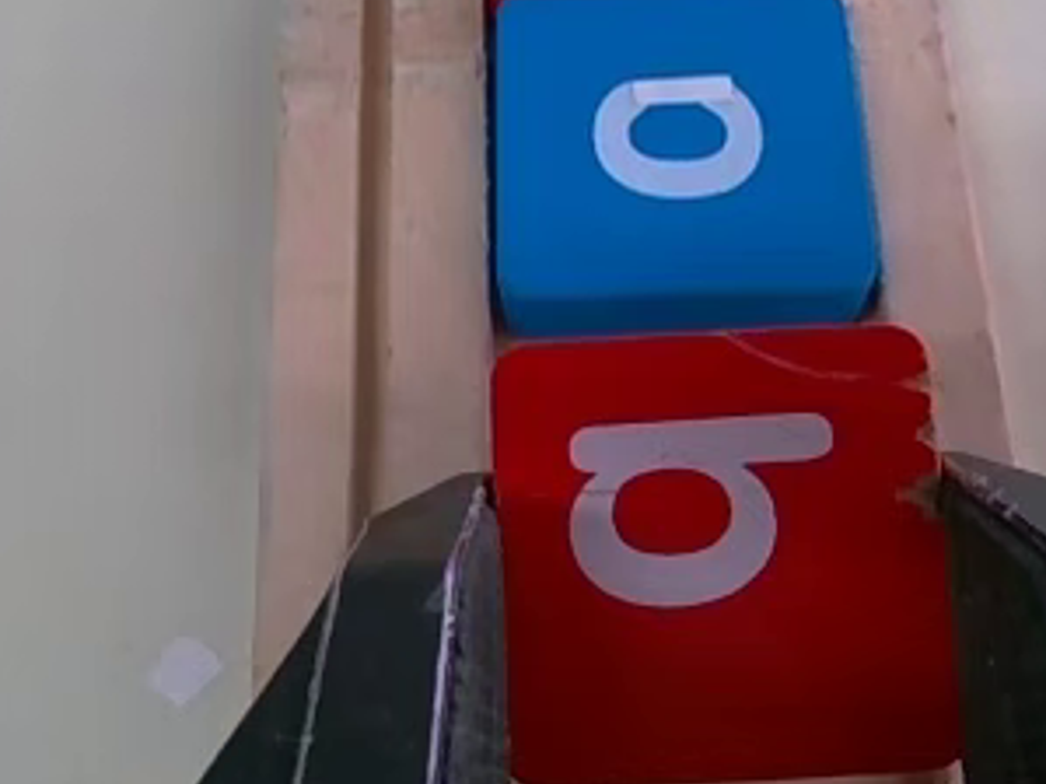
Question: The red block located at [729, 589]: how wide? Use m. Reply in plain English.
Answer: Somewhere near 0.029 m.

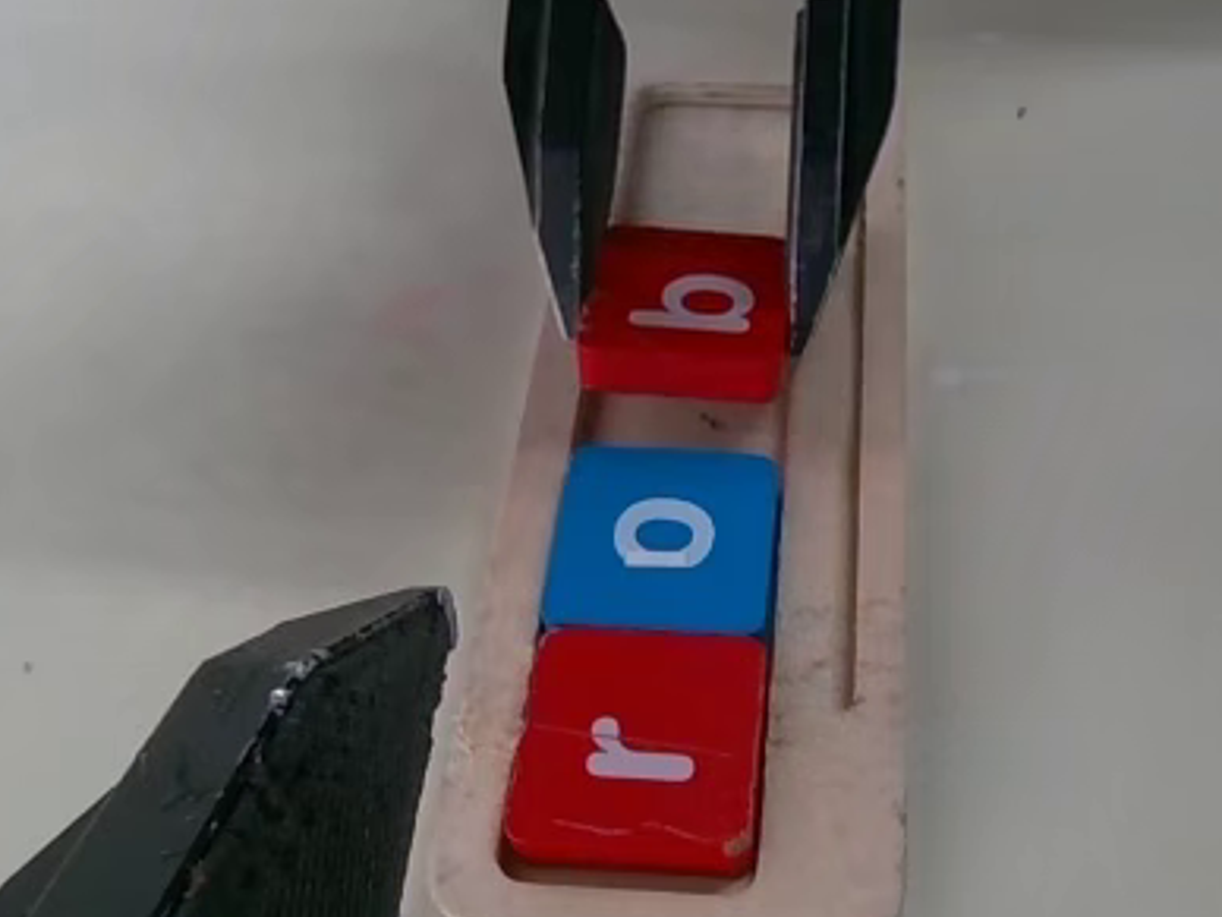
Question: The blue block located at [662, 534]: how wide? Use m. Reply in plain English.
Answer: Somewhere near 0.032 m.

